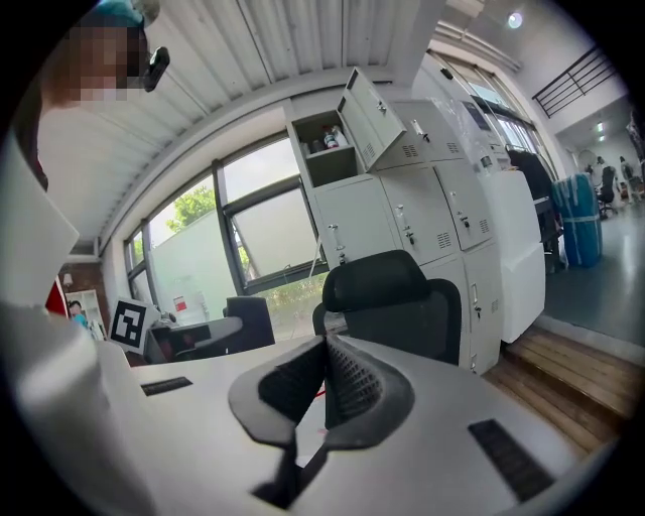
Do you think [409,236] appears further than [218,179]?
No

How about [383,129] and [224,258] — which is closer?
[383,129]

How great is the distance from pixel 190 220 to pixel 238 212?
0.722 metres

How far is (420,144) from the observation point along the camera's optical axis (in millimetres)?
579

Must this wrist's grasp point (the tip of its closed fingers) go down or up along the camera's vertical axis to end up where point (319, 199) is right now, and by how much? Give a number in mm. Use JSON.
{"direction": "up", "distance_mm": 318}

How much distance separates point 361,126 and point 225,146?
5.305ft

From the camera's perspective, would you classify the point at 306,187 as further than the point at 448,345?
Yes

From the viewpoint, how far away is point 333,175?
828 millimetres

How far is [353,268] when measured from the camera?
552 millimetres

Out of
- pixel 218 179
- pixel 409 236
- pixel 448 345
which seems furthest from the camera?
pixel 218 179

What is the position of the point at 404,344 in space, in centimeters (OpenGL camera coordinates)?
(26.3, -27.4, -43.6)

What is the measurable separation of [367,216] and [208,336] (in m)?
0.626

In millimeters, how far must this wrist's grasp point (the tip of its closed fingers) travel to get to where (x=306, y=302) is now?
1362

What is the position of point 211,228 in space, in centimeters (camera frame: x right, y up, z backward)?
(-126.0, 36.5, -144.8)

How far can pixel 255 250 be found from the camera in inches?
57.72

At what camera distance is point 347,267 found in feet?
1.853

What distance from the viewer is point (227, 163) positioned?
1458 mm

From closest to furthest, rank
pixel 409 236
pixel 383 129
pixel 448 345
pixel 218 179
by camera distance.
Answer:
pixel 448 345 → pixel 383 129 → pixel 409 236 → pixel 218 179

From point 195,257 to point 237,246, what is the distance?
63.2 centimetres

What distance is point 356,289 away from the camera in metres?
0.524

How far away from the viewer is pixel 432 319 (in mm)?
407

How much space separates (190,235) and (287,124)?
1.700m

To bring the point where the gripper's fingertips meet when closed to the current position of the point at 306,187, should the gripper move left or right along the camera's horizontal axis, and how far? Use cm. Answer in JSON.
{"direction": "left", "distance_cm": 7.1}

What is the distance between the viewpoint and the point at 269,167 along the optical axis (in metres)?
1.431

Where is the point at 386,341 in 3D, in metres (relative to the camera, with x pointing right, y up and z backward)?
(0.212, -0.275, -0.471)

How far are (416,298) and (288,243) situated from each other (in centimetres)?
123.2

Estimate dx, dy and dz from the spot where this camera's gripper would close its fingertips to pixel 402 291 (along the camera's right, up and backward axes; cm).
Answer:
(25.3, -4.4, -34.2)
